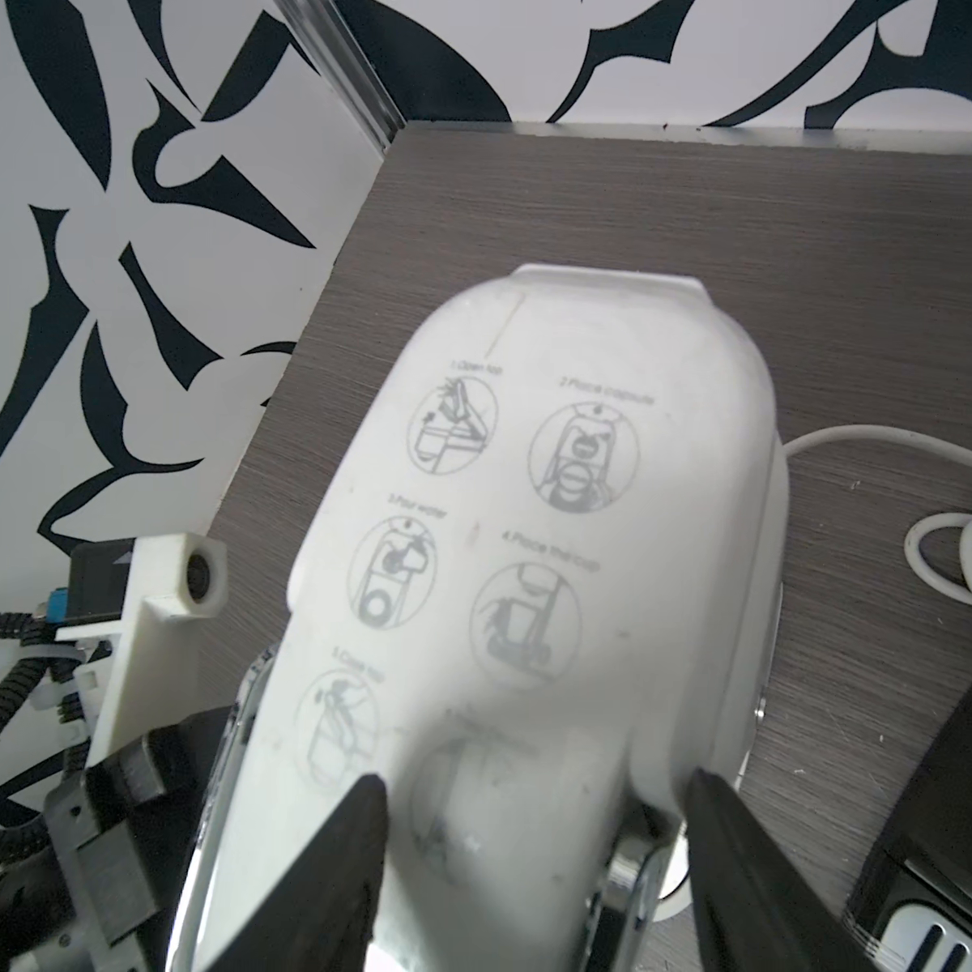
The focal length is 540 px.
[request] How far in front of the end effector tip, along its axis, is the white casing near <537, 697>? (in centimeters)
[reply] 0.8 centimeters
